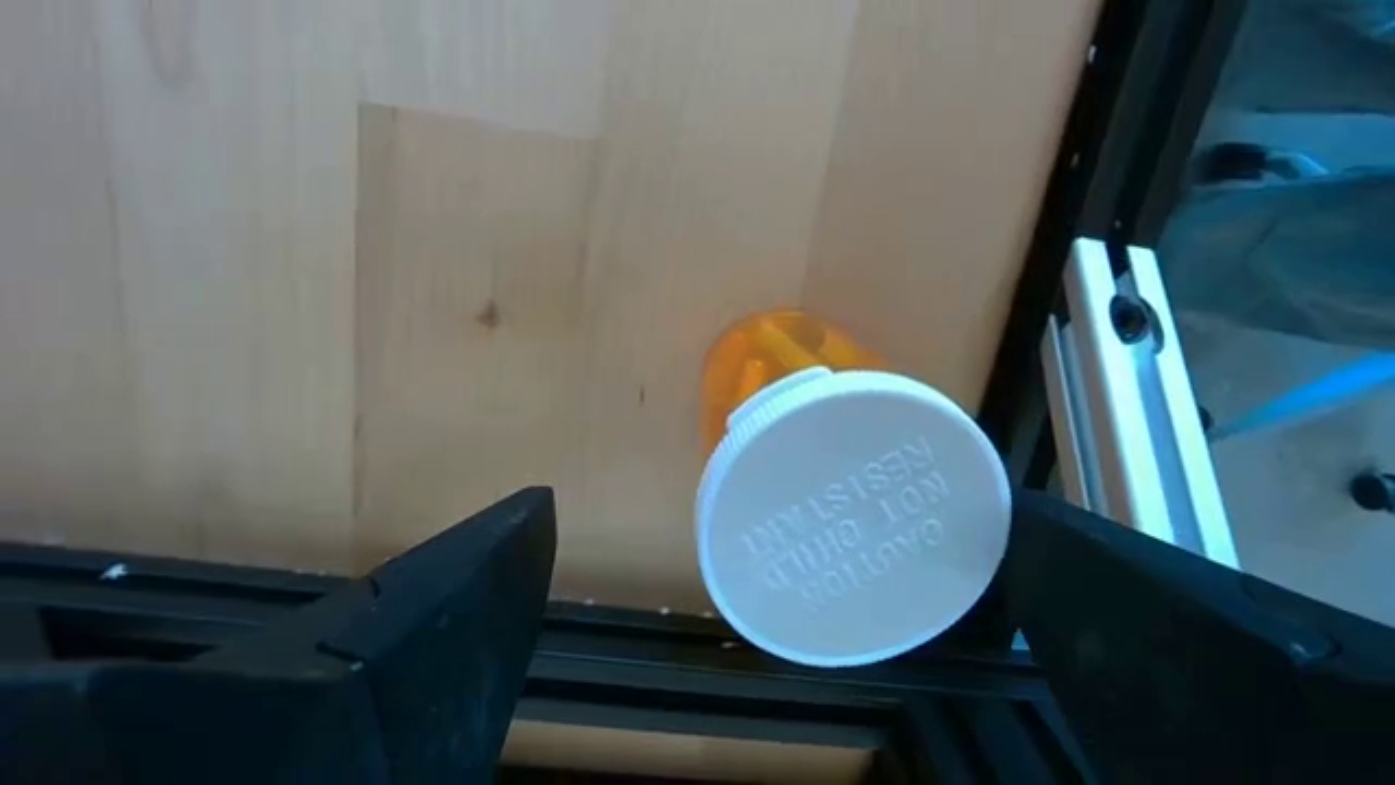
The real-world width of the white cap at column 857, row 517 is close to 4.2 cm.
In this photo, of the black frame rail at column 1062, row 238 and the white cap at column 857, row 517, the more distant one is the black frame rail.
